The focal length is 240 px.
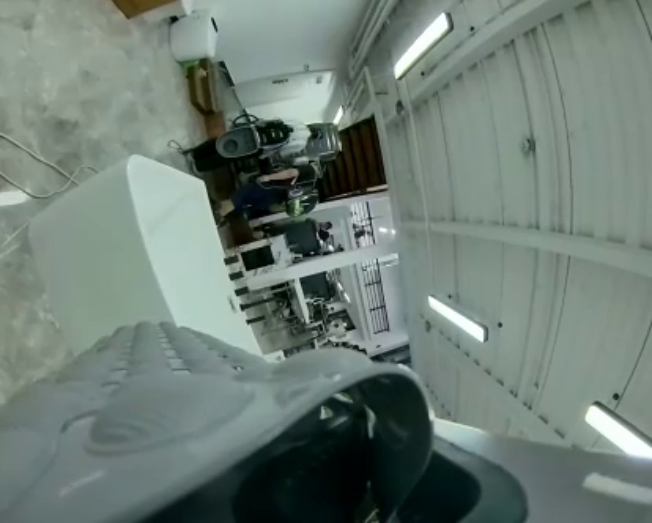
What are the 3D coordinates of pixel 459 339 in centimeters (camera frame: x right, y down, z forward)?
(190.2, 110.3, 293.9)

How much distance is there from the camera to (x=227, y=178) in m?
3.370

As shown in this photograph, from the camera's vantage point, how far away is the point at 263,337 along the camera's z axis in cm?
397.3

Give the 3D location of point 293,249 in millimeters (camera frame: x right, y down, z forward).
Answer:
(-504, -187, 3781)

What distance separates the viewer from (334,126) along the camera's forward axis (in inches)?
151.98

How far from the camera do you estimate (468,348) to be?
2.727 meters

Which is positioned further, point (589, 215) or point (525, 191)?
point (525, 191)

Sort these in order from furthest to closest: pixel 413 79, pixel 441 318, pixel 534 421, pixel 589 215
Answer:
pixel 441 318 → pixel 413 79 → pixel 534 421 → pixel 589 215

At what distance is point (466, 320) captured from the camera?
2243 mm

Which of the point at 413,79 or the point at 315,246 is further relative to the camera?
the point at 315,246

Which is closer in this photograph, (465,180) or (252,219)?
(465,180)

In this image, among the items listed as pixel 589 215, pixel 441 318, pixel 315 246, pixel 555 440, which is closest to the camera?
pixel 589 215

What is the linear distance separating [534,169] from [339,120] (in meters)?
5.358

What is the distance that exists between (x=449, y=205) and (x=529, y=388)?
7.600ft

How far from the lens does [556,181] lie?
48.51 inches

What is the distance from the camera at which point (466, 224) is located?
7.375ft

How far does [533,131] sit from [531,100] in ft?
0.837

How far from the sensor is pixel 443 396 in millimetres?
3600

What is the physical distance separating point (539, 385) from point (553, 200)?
1760mm

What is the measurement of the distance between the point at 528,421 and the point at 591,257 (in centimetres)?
194.1

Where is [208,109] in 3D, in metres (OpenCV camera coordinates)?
(-1.749, -2.216, 3.179)

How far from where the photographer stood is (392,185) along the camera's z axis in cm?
382.4

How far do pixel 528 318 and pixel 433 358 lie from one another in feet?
7.809
